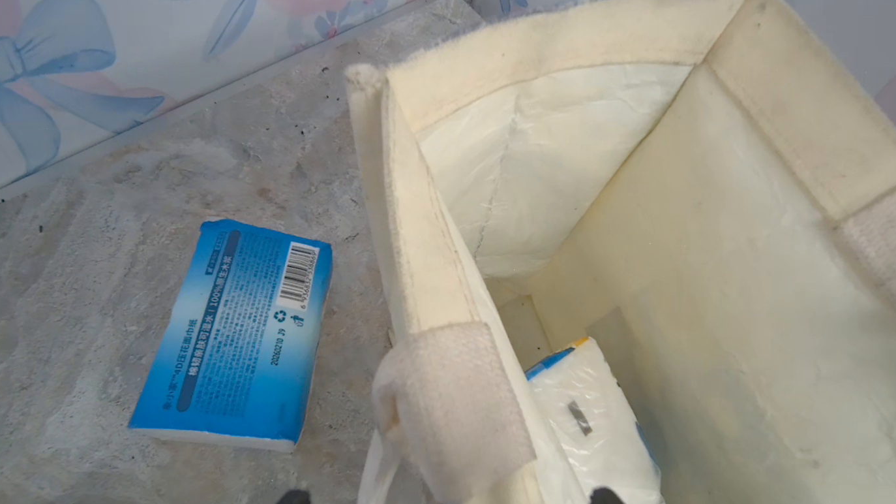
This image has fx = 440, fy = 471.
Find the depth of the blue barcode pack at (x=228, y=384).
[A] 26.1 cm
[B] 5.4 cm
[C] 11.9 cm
[A]
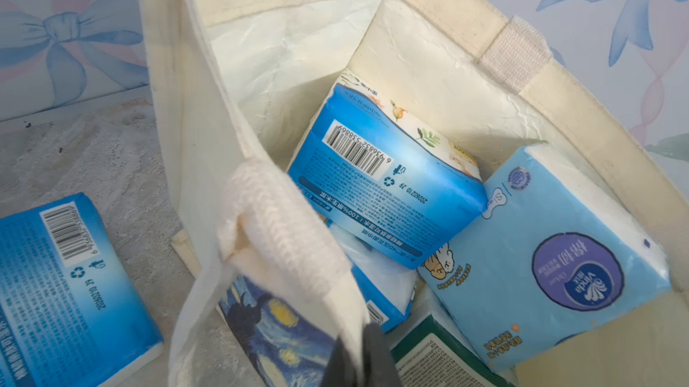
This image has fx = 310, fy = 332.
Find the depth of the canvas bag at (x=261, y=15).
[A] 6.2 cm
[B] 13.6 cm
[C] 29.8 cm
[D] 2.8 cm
[B]
